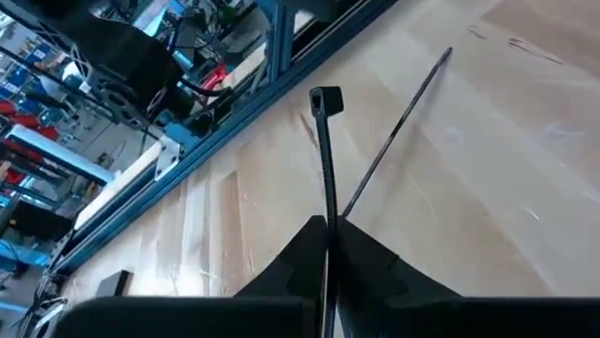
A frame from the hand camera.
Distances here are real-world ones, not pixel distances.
### distance from the spot at (237, 234) to the spot at (23, 107)? A rough figure will do.
433 centimetres

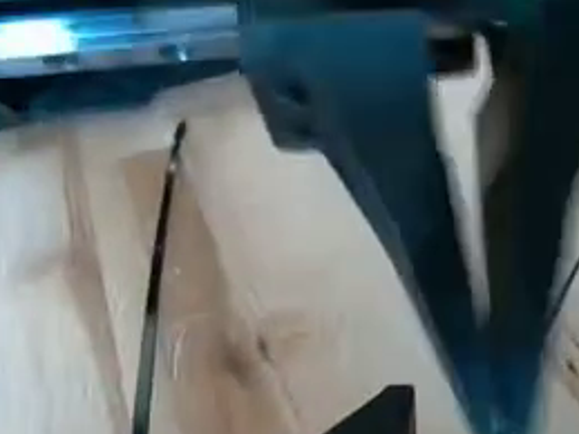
### distance from the spot at (369, 14) to the spot at (533, 3)? A rough figure will do.
3 centimetres

